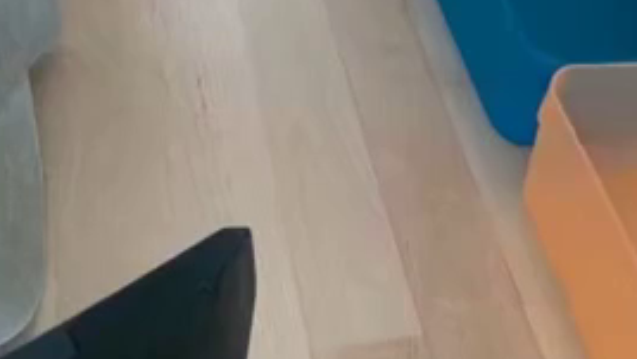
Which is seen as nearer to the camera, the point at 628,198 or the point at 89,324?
the point at 89,324

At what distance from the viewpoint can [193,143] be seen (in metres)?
0.365

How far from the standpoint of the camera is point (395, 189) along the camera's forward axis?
1.185 feet

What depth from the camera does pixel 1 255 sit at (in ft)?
0.938

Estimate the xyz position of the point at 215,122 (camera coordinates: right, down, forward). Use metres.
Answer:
(-0.048, -0.028, 0.374)

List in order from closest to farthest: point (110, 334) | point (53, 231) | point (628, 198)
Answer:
1. point (110, 334)
2. point (53, 231)
3. point (628, 198)

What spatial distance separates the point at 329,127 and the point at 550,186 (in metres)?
0.111

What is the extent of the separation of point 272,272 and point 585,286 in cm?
13.0

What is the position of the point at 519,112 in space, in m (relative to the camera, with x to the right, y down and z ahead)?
(0.097, -0.032, 0.364)

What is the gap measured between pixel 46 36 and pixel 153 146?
0.068m

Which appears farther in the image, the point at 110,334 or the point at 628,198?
the point at 628,198

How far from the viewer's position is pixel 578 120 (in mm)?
356

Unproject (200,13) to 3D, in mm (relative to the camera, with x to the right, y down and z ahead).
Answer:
(-62, -90, 419)

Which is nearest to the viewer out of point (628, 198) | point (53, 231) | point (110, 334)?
point (110, 334)

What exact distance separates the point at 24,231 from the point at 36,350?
0.244 meters

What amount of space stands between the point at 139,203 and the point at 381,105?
13.0 centimetres

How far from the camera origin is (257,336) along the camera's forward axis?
30.9 centimetres

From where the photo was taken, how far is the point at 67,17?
0.406 m

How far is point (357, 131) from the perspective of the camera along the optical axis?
38.0 cm

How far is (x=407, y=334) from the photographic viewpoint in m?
0.316

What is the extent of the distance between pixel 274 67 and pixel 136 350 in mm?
337

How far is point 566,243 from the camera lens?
32.2 centimetres
